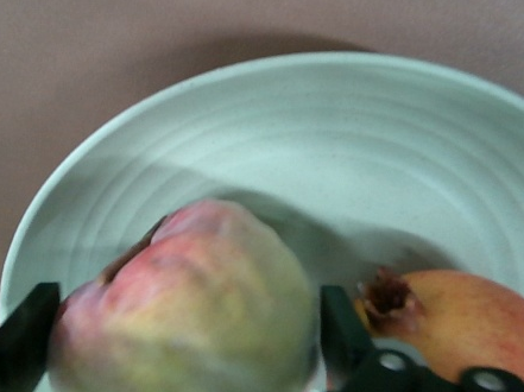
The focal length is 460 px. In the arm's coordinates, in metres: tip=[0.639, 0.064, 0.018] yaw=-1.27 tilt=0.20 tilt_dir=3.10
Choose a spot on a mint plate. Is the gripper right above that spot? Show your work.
Mint plate: pixel (317, 141)
Spot straight below the gripper: (201, 263)
Gap right in the picture ≈ 0.042 m
Gap up in the picture ≈ 0.055 m
Picture right, in the arm's axes = (cos(yaw), sin(yaw)) = (cos(-1.27), sin(-1.27)) = (0.296, -0.955)
Picture up, in the arm's axes = (-sin(yaw), cos(yaw)) = (0.955, 0.296)
Move = gap right * picture right + gap up * picture up = 0.042 * (0.296, -0.955) + 0.055 * (0.955, 0.296) = (0.065, -0.024) m
New position = tip + move = (0.639, 0.064) + (0.065, -0.024) = (0.704, 0.040) m
Distance to move = sqrt(0.065^2 + (-0.024)^2) = 0.069 m
Lined up (within 0.02 m)? 0.069 >= 0.02, so no
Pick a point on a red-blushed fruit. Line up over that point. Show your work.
Red-blushed fruit: pixel (484, 324)
Spot straight below the gripper: (201, 263)
Gap right in the picture ≈ 0.085 m
Gap up in the picture ≈ 0.014 m (measured in the arm's xy plane; from this camera angle, the point appears below the landing spot)
Picture right, in the arm's axes = (cos(yaw), sin(yaw)) = (cos(-1.27), sin(-1.27)) = (0.296, -0.955)
Picture up, in the arm's axes = (-sin(yaw), cos(yaw)) = (0.955, 0.296)
Move = gap right * picture right + gap up * picture up = 0.085 * (0.296, -0.955) + 0.014 * (0.955, 0.296) = (0.039, -0.077) m
New position = tip + move = (0.639, 0.064) + (0.039, -0.077) = (0.678, -0.013) m
Distance to move = sqrt(0.039^2 + (-0.077)^2) = 0.086 m
Lined up already (within 0.02 m)? 0.086 >= 0.02, so no
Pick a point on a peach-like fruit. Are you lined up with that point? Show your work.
Peach-like fruit: pixel (194, 313)
Spot straight below the gripper: (201, 263)
Gap right in the picture ≈ 0.005 m
Gap up in the picture ≈ 0.026 m (measured in the arm's xy plane; from this camera angle, the point appears below the landing spot)
Picture right, in the arm's axes = (cos(yaw), sin(yaw)) = (cos(-1.27), sin(-1.27)) = (0.296, -0.955)
Picture up, in the arm's axes = (-sin(yaw), cos(yaw)) = (0.955, 0.296)
Move = gap right * picture right + gap up * picture up = 0.005 * (0.296, -0.955) + 0.026 * (0.955, 0.296) = (0.026, 0.003) m
New position = tip + move = (0.639, 0.064) + (0.026, 0.003) = (0.665, 0.067) m
Distance to move = sqrt(0.026^2 + 0.003^2) = 0.026 m
Lined up (within 0.02 m)? 0.026 >= 0.02, so no
